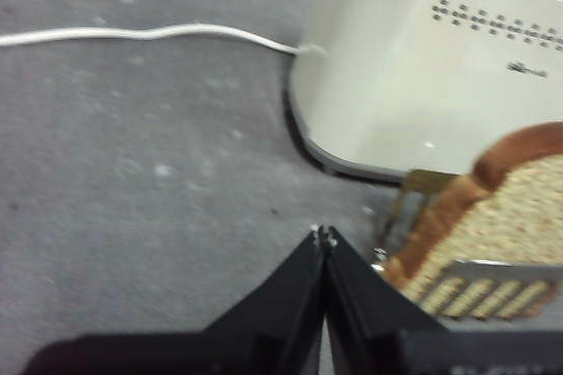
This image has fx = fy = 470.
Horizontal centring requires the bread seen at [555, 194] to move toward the left.
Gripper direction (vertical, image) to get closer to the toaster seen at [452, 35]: up.
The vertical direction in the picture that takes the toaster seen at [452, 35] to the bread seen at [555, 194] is down.
